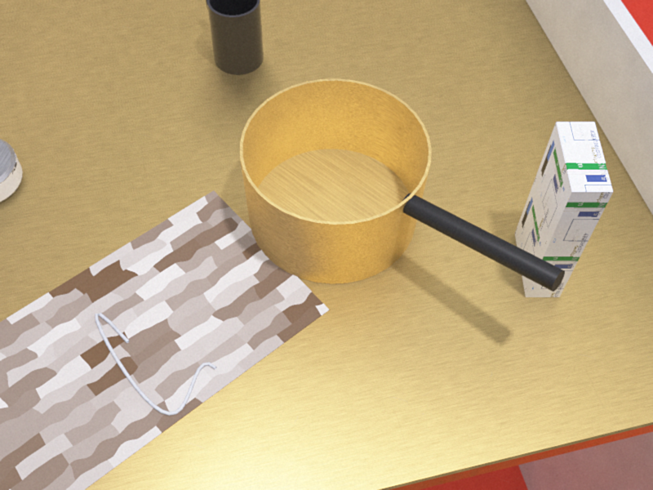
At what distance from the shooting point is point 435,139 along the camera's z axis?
99.6 cm

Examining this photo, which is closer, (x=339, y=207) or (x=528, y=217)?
(x=528, y=217)

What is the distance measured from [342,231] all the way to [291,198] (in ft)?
0.527

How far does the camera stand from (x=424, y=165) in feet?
2.820

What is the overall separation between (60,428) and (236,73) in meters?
0.508

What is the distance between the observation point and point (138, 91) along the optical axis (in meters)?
1.032

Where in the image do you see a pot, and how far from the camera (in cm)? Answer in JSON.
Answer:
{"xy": [350, 177], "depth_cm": 95.2}

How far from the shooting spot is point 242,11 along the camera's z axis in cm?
104.4

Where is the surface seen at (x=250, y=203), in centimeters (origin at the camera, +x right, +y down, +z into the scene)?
(-8.0, -4.3, 84.2)

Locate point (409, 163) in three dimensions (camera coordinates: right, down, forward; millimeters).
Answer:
(95, -93, 914)

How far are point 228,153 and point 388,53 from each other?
0.272m

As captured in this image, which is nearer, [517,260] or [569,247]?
[517,260]

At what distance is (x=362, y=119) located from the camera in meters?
0.928

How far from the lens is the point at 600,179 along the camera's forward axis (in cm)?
72.3

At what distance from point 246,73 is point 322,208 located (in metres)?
0.246

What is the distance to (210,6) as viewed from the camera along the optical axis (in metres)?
0.984

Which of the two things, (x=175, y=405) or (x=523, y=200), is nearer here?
(x=175, y=405)

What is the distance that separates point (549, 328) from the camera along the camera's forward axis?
2.782 feet
